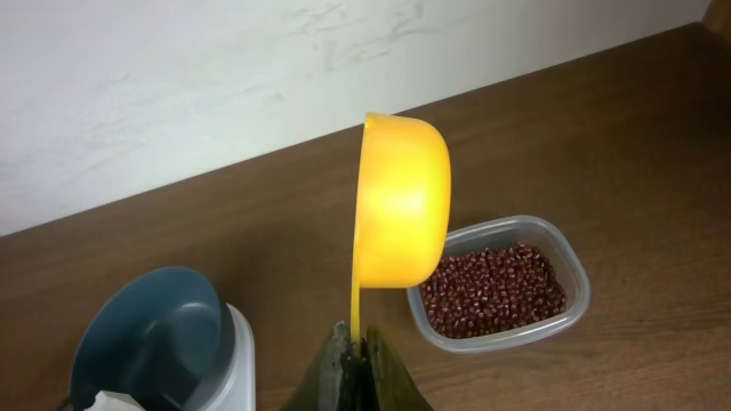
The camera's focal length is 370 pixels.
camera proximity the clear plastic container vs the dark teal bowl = clear plastic container
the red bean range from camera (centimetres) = 37.7
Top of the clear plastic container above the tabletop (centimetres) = 7.6
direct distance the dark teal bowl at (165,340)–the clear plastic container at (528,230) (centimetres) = 43.5
